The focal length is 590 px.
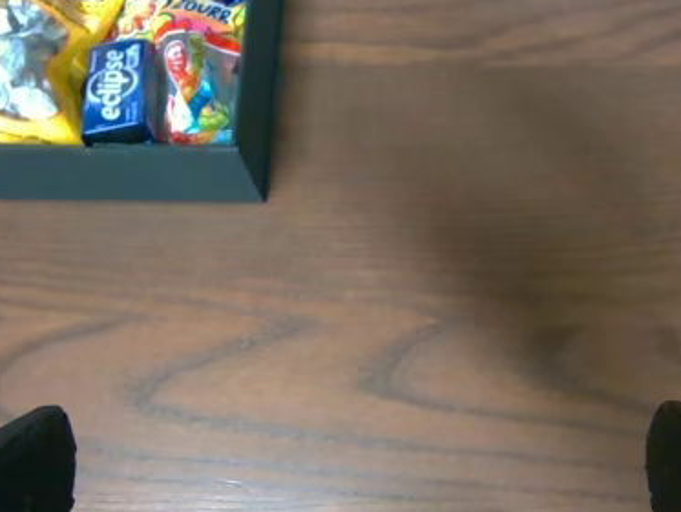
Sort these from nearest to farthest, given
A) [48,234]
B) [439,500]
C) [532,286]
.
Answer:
[439,500] → [532,286] → [48,234]

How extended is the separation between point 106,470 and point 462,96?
1.043 feet

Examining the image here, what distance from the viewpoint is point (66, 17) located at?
1.147 ft

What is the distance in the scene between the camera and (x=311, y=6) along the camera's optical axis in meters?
0.422

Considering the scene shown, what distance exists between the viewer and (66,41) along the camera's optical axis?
0.351 metres

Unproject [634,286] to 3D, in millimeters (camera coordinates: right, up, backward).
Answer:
(176, -18, -350)

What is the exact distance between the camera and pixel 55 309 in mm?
368

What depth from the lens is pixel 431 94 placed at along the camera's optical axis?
396mm

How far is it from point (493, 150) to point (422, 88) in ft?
0.213

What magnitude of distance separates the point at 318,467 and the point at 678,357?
21.4cm

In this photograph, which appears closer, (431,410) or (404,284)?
(431,410)

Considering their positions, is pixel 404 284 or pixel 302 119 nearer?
pixel 404 284

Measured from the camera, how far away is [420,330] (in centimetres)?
35.1

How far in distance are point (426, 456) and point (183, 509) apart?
13.7cm

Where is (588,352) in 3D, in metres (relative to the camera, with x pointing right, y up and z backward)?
(0.144, -0.055, -0.341)

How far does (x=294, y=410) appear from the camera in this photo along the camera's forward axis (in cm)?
34.2

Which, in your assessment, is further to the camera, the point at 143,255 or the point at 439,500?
the point at 143,255

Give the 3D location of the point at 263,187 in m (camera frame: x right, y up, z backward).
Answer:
(-0.048, 0.043, -0.374)

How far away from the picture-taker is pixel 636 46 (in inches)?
15.65

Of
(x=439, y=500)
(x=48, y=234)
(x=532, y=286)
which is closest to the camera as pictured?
(x=439, y=500)

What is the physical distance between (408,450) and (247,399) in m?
0.096

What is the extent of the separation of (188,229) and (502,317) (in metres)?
0.201

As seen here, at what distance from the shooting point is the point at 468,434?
1.091 feet
